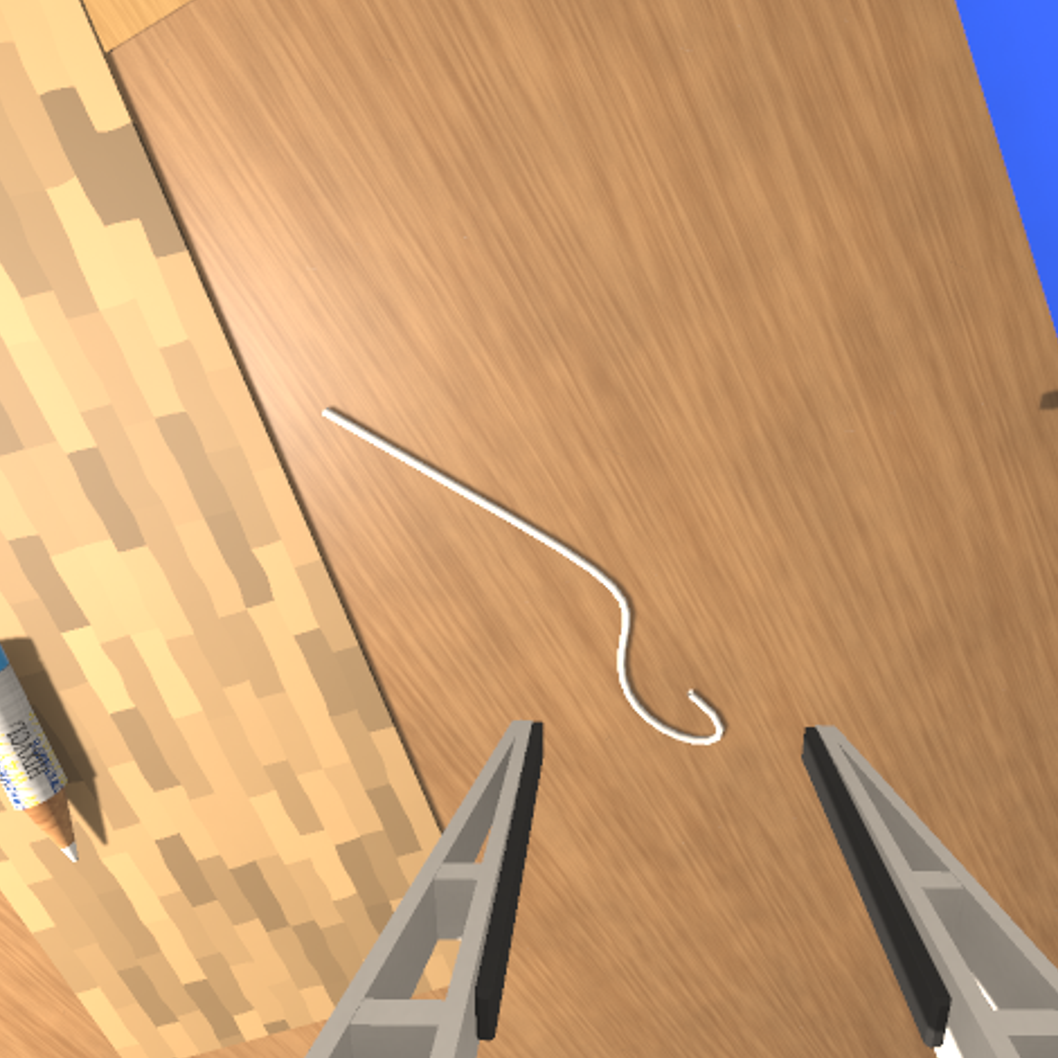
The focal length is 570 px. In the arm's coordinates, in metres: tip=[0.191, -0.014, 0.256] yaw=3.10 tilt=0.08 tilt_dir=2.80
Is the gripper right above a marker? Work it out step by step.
Marker: pixel (25, 755)
Where the gripper would land: (608, 459)
Offset right in the image ≈ -0.262 m
Offset up in the image ≈ -0.135 m
Image right, in the arm's axes = (cos(yaw), sin(yaw)) = (cos(3.10), sin(3.10)) = (-0.999, 0.042)
Image up, in the arm's axes = (-sin(yaw), cos(yaw)) = (-0.042, -0.999)
Move = offset right · image right + offset up · image up = -0.262 · (-0.999, 0.042) + (-0.135) · (-0.042, -0.999) = (0.267, 0.124) m
Target = tip + move = (0.191, -0.014) + (0.267, 0.124) = (0.458, 0.110) m
Length of the move = √(0.267² + 0.124²) = 0.294 m
Lined up (within 0.02 m)? 0.294 ≥ 0.02, so no
